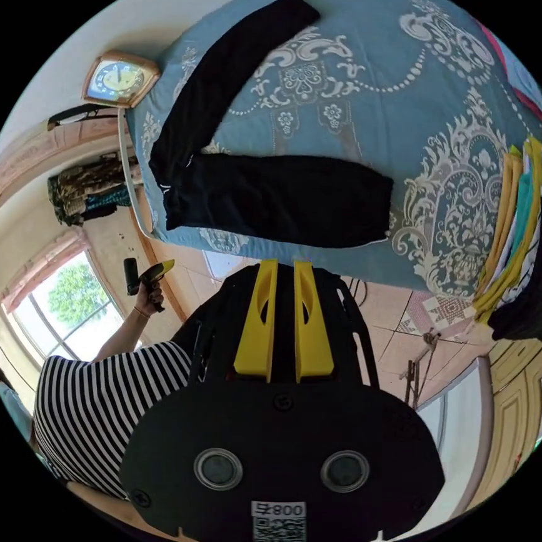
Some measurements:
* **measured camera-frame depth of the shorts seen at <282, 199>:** 14.5 in.
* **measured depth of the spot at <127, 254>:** 86.5 in.
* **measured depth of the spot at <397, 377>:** 42.8 in.
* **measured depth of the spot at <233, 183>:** 16.4 in.
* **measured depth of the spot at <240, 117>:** 12.6 in.
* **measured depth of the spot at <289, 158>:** 12.5 in.
